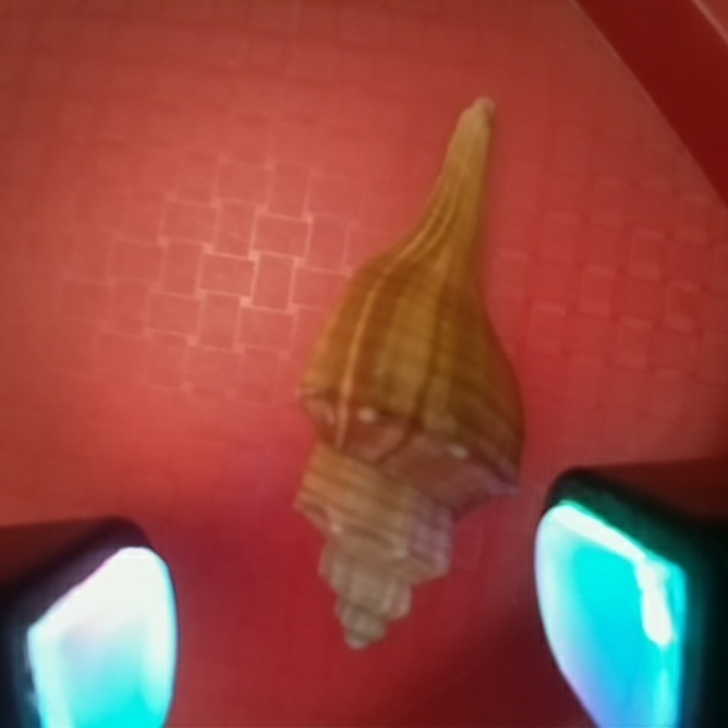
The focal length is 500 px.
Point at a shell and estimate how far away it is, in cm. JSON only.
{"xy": [413, 395], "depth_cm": 5.8}
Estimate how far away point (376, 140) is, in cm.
8.6
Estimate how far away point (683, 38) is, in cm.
7.7
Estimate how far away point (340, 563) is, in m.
0.063
